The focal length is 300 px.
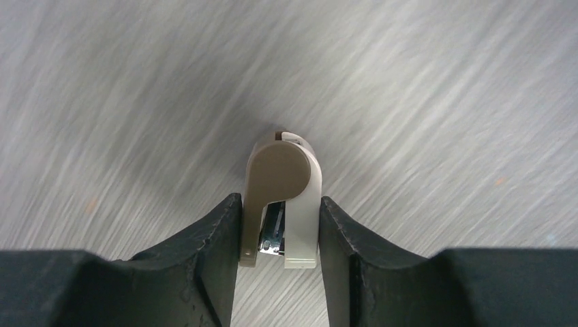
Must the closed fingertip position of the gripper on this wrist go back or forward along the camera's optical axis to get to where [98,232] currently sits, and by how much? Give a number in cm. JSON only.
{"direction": "forward", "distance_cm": 2.4}

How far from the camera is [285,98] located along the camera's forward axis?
5.94 inches

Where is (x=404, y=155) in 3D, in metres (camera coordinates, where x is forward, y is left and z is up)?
(0.160, -0.065, 0.006)

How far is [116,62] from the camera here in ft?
0.48

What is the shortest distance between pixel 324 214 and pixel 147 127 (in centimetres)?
10.4

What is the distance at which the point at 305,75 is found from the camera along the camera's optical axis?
0.485ft

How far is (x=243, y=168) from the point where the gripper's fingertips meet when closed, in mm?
29

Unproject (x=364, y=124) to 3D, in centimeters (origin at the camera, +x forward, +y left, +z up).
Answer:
(15.5, -4.1, 2.3)

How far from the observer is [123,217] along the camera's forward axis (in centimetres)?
17.1

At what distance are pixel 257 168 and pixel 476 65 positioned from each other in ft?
0.40

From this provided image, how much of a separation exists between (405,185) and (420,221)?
0.98 inches

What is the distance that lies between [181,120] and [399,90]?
11.4 centimetres

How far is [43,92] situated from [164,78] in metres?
0.06

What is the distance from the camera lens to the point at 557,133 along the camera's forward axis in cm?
15.6

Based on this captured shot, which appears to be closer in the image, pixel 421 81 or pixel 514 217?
pixel 421 81

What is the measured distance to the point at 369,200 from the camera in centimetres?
16.7

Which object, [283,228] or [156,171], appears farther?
[156,171]

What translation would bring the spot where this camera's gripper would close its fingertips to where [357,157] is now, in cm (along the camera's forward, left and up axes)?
(1.1, -4.2, 2.4)

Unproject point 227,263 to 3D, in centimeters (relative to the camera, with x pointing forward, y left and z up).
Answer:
(10.6, 2.1, -3.5)

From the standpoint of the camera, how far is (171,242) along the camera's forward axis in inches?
3.37

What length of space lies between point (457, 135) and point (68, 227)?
22.7 centimetres

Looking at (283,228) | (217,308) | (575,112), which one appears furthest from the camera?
(575,112)

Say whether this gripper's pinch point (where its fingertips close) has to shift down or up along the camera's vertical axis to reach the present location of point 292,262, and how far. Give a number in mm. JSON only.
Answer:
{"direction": "down", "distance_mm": 25}

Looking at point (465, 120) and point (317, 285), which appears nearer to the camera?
point (465, 120)

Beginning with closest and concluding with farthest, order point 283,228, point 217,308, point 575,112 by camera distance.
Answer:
point 217,308 → point 283,228 → point 575,112

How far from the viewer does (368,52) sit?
0.14 meters

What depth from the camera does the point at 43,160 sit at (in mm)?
161
